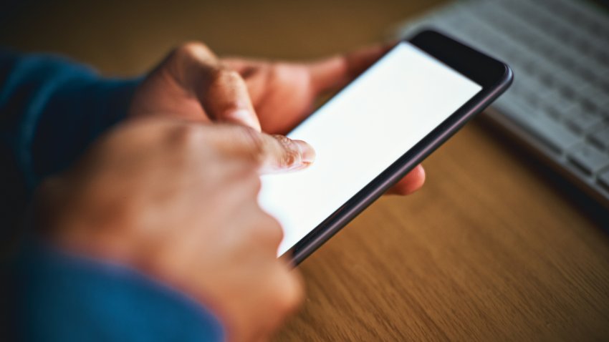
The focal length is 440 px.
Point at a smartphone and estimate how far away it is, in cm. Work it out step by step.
Position in the image: (378, 135)
Opposite edges: (279, 247), (473, 49)
Apparent size = √((473 - 279)² + (247 - 49)²) = 277 px
Actual size ≈ 12.2 cm
Distance = focal length · actual size / apparent size = 440 · 12.2 / 277 = 19.4 cm
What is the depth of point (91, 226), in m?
0.117
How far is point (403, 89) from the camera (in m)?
0.209
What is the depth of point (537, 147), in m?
0.203
